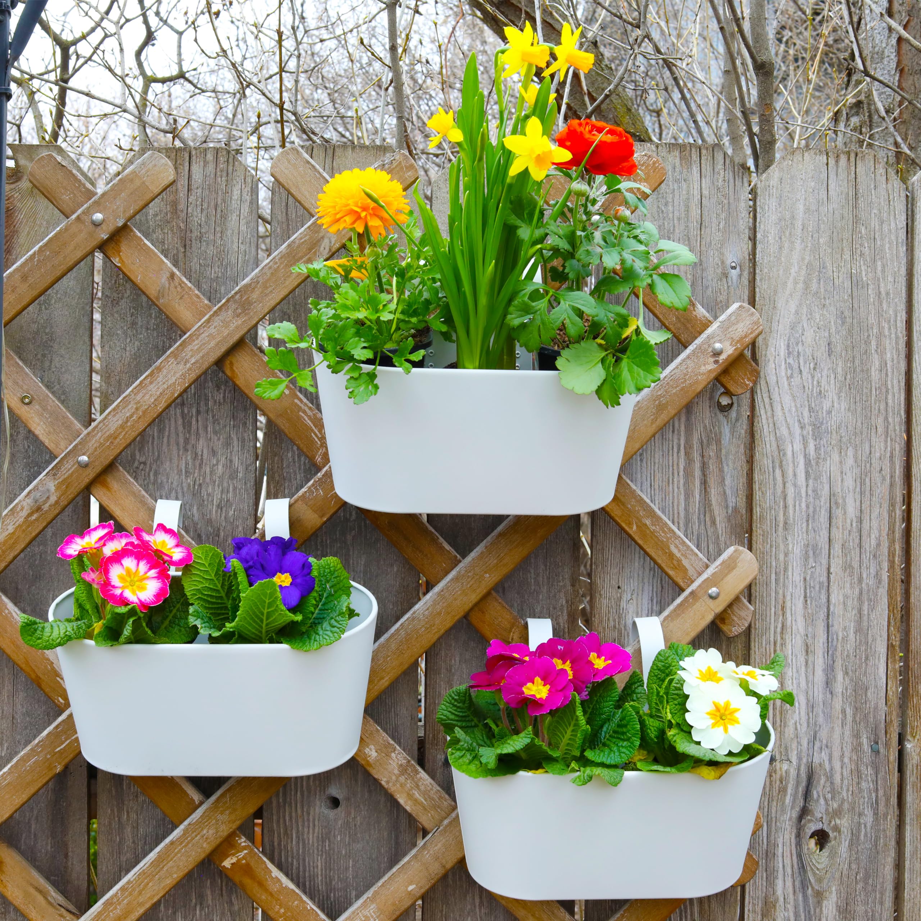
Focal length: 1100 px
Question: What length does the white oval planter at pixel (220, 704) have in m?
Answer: around 0.246 m

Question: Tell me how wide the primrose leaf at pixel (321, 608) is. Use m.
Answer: Something like 0.043 m.

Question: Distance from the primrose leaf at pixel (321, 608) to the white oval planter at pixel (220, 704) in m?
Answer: That's roughly 0.115 m.

